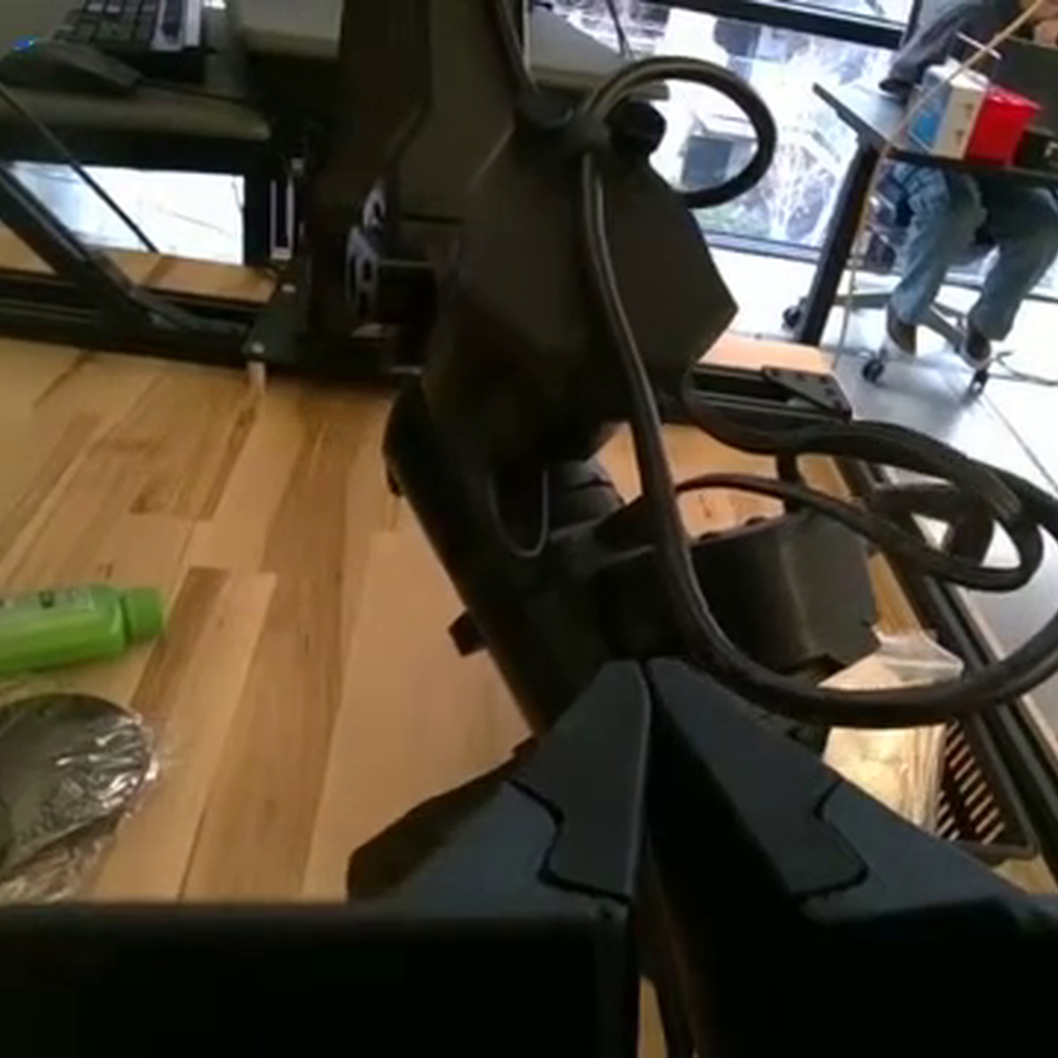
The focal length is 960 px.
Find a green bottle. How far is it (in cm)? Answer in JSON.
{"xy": [48, 630], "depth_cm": 40.5}
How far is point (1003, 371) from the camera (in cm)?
329.8
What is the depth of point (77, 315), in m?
0.650
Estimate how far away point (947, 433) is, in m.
2.825
